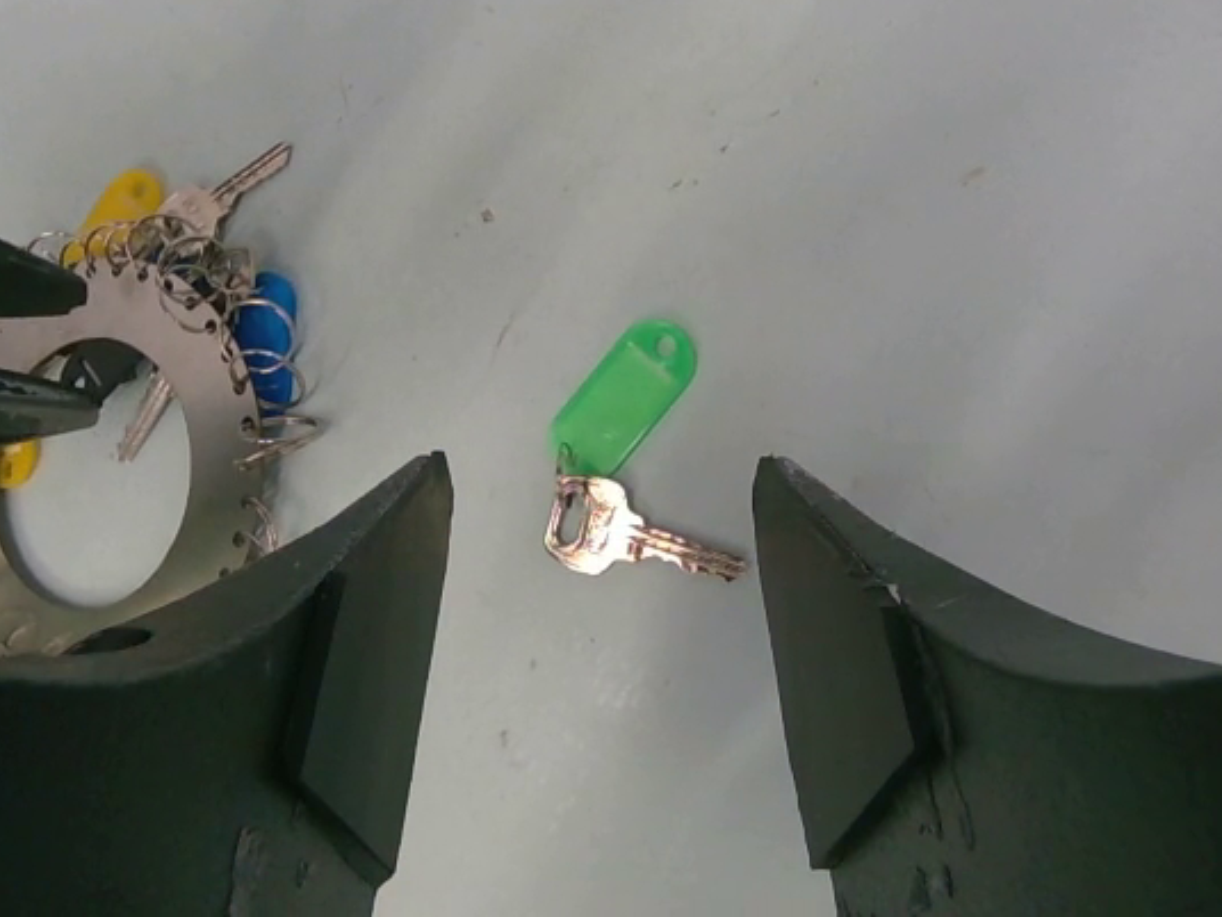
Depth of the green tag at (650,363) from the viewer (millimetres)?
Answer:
Roughly 236 millimetres from the viewpoint.
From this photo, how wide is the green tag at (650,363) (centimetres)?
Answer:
2.2 centimetres
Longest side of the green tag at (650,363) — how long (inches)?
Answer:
1.9 inches.
